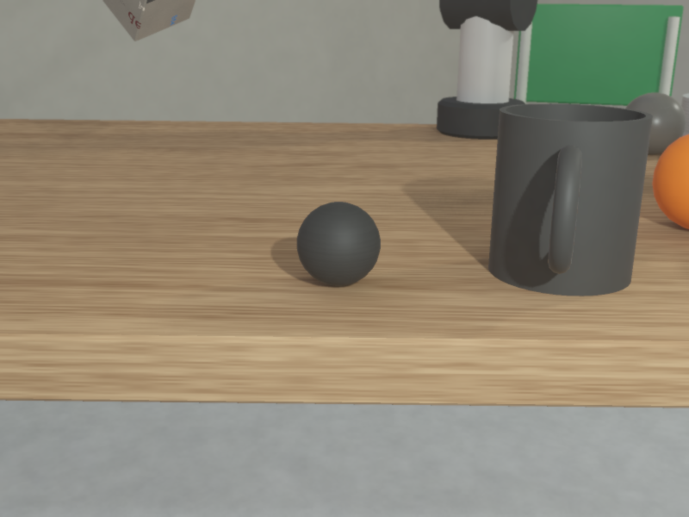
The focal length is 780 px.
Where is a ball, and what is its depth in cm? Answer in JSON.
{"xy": [338, 244], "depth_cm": 35.0}
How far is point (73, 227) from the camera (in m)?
0.47
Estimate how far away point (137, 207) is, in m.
0.52
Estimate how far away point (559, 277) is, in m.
0.36
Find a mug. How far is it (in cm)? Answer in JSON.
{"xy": [598, 196], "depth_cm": 35.0}
